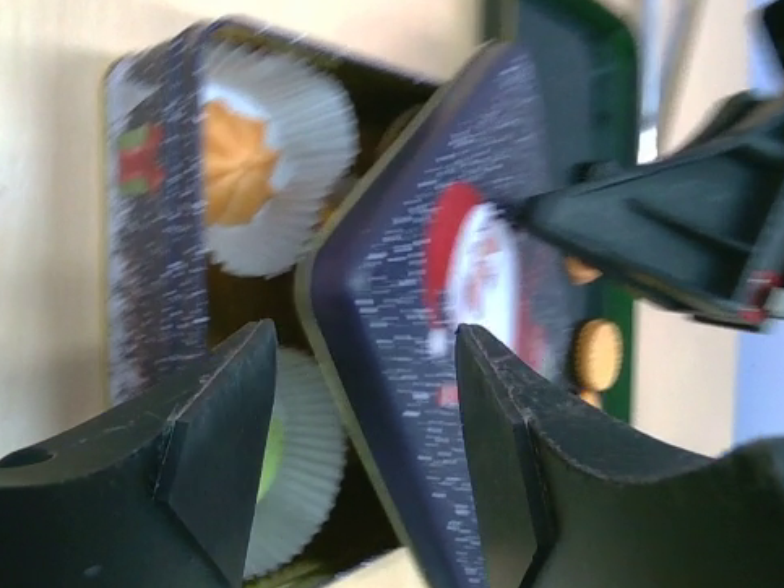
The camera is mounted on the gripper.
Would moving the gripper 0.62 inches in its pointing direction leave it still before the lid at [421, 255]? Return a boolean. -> True
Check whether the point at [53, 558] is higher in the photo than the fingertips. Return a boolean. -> False
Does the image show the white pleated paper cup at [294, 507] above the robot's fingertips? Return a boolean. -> False
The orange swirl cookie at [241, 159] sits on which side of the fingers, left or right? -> Left
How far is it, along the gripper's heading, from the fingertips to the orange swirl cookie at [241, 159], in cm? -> Approximately 5.9 centimeters
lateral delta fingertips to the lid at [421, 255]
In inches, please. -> 0.6 inches to the right
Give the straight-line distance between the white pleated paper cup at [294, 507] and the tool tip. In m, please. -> Approximately 0.081 meters
